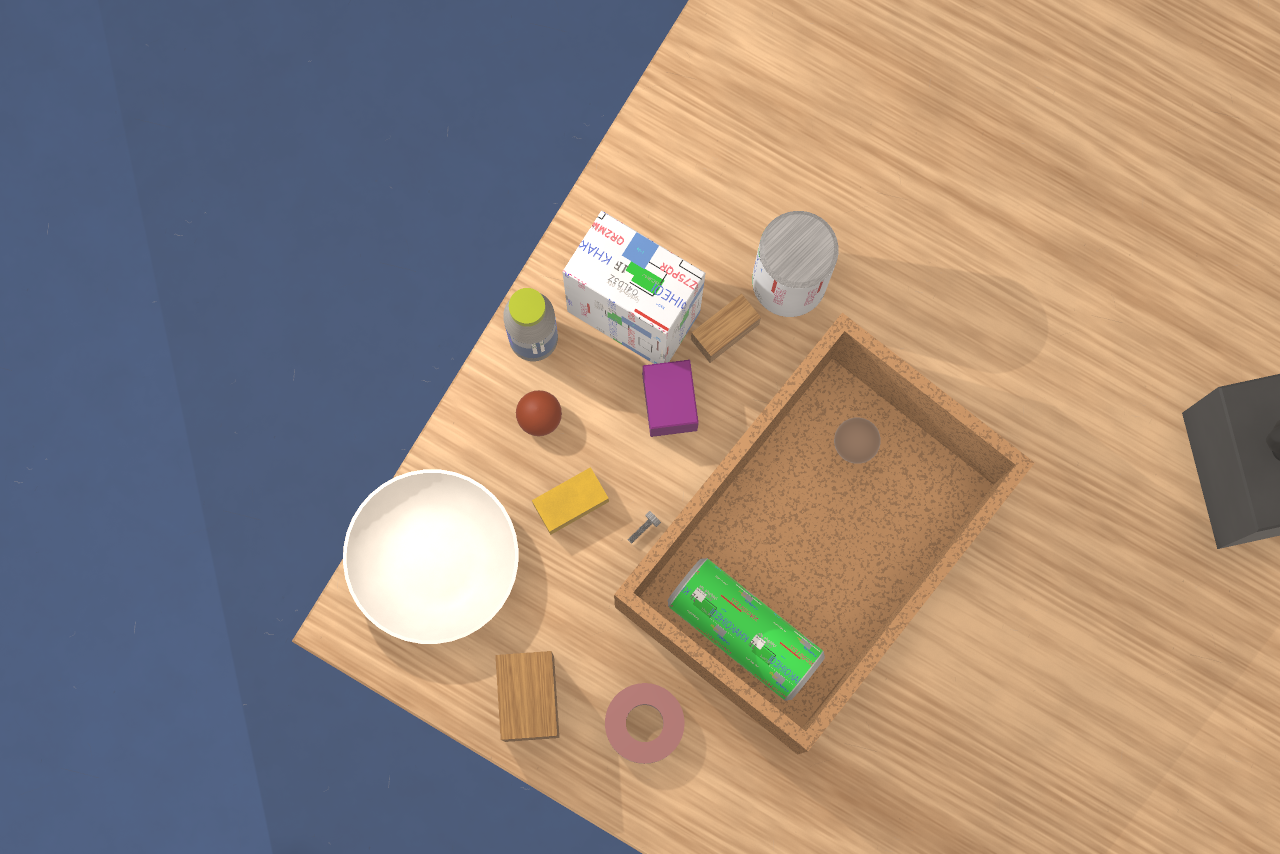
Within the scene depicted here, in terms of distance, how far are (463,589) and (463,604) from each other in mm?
14

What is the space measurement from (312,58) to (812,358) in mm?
1294

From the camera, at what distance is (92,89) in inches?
116.54

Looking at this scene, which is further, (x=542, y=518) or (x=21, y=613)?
(x=21, y=613)

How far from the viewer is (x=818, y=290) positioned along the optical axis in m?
1.93

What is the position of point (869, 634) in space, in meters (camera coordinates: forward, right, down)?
(1.963, 0.197, 0.178)

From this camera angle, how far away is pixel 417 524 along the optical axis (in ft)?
6.48

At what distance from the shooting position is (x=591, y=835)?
2.81 m

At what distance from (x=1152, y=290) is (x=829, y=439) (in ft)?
1.04

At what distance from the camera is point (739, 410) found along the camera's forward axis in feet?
6.55

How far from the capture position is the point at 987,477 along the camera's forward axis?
1978 mm

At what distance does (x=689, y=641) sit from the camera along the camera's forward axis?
184.5cm

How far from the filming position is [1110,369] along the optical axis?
2.00m

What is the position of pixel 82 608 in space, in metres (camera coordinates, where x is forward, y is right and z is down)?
(2.850, -0.695, 0.226)

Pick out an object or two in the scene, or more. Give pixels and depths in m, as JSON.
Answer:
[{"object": "can", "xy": [794, 263], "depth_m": 1.895}, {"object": "bottle", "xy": [530, 325], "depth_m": 1.888}]

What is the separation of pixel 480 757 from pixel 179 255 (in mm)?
747

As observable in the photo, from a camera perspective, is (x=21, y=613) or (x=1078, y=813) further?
(x=21, y=613)
